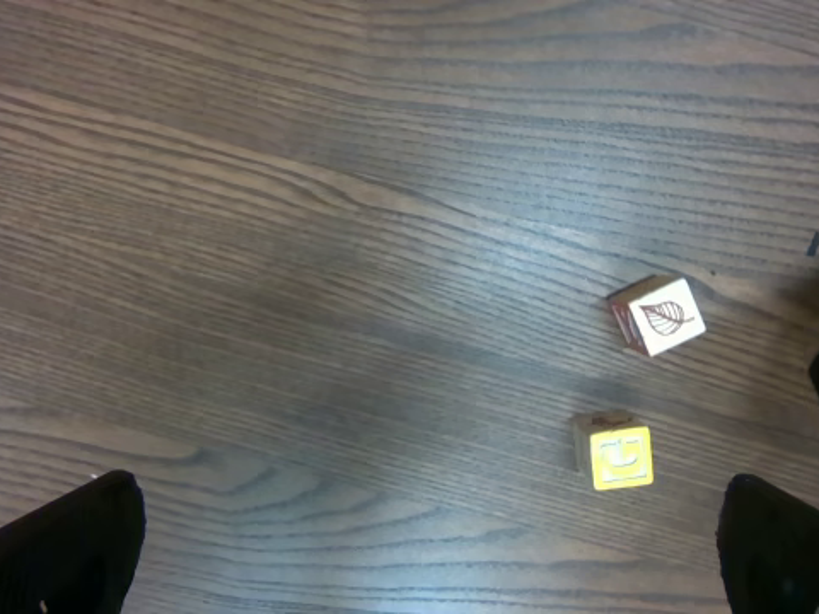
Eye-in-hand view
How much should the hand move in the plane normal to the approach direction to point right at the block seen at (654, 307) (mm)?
111 right, 45 down
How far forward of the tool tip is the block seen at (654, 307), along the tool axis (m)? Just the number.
0.169
